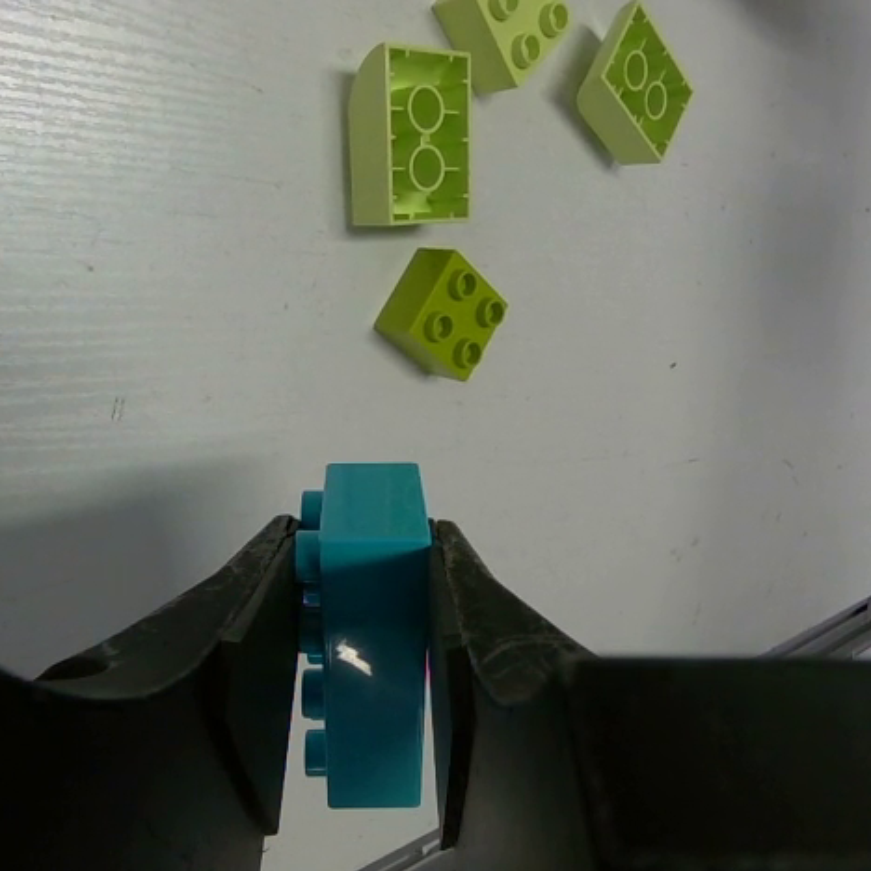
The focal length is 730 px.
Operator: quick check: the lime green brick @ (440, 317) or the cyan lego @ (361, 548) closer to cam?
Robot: The cyan lego.
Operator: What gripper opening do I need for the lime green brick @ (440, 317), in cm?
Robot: 3.6 centimeters.
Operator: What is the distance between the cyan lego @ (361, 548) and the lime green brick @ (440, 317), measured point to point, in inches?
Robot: 4.8 inches.
